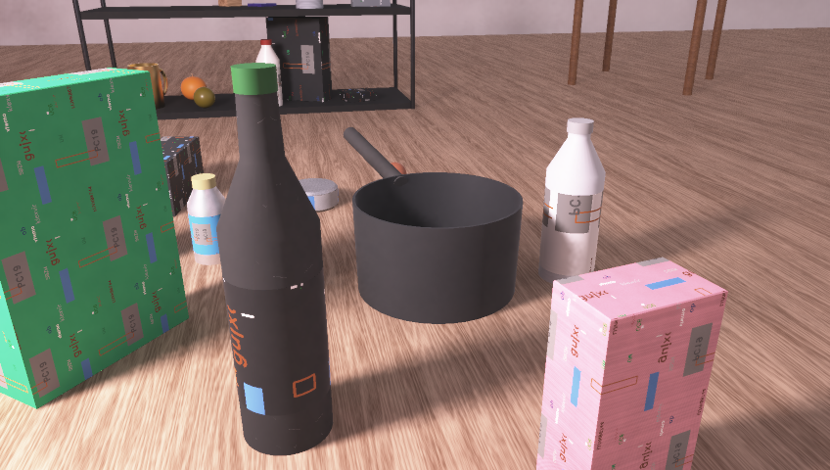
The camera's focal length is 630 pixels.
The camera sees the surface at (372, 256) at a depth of 70.1cm.
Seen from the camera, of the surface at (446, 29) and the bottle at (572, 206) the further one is the surface at (446, 29).
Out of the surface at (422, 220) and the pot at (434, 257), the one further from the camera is the surface at (422, 220).
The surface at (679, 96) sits 197.6cm from the camera.
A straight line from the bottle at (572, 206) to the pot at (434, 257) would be 19.0cm long.
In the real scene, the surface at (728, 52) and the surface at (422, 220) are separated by 281.2cm, point to point.
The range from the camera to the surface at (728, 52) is 306.1cm.
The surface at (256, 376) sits 48.0cm from the camera.
